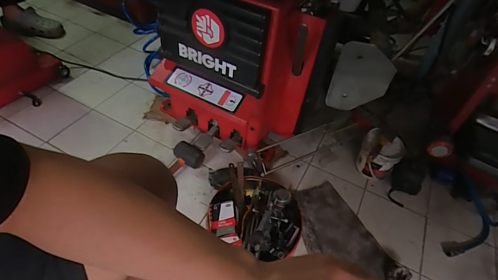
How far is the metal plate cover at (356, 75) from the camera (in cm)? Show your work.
Endpoints: (370, 43), (348, 110)
True size ~ 21.1 cm
Apparent size = sqrt((370 - 348)**2 + (110 - 43)**2) = 71 px
Focal length ~ 310 px
Distance = focal length * true size / apparent size = 310 * 21.1 / 71 = 92.1 cm
